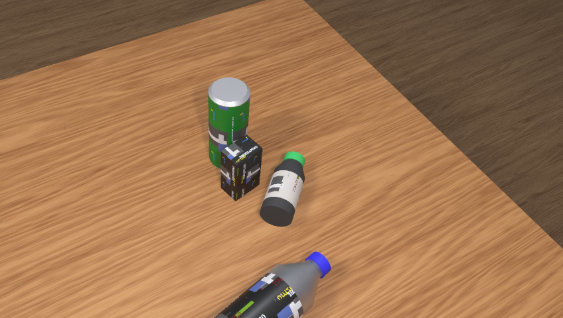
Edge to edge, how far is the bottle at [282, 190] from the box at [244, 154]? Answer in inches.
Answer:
0.6 in
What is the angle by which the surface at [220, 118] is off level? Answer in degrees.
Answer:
90 degrees
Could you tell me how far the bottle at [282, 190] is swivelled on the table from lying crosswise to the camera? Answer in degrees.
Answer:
75 degrees
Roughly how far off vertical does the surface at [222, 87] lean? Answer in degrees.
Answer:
90 degrees
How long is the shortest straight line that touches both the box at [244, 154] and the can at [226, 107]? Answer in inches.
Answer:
0.3 in
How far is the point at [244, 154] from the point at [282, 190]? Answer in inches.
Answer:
2.7 in
